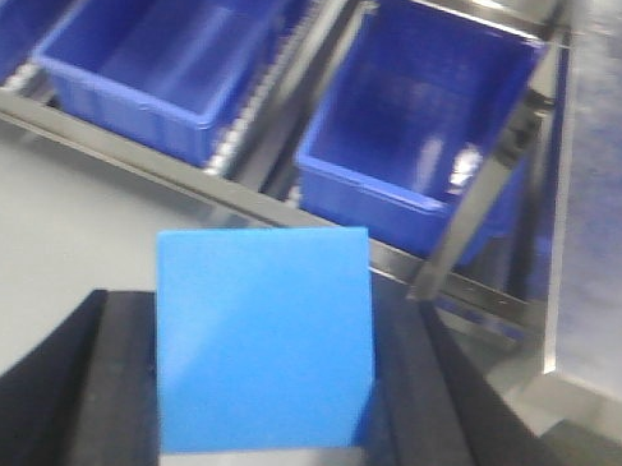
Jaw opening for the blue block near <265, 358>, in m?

0.036m

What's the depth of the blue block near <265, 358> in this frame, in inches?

4.1in

